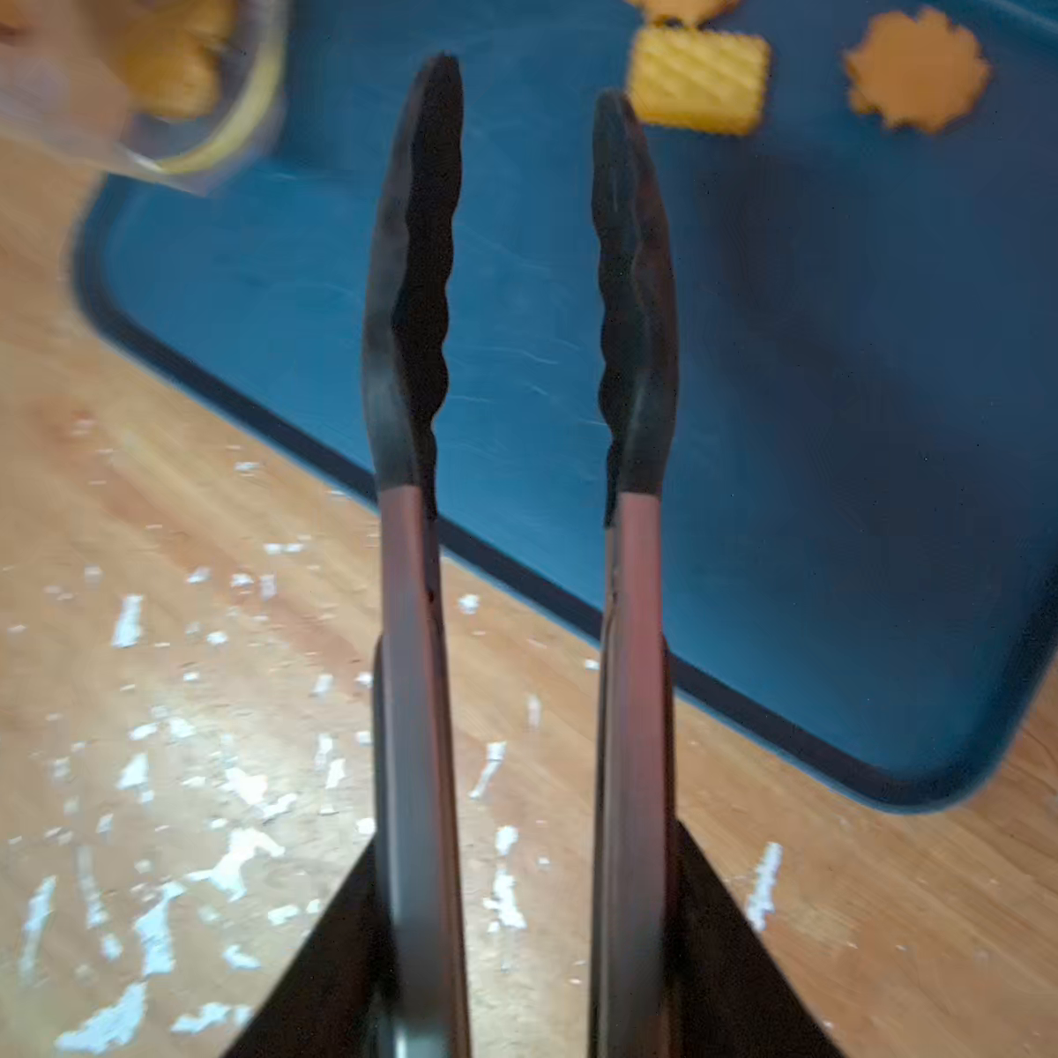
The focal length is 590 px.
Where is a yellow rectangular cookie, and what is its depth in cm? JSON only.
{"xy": [694, 75], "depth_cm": 21.7}
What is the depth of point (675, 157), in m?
0.225
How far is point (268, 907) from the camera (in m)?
0.221
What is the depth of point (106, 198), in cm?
24.2
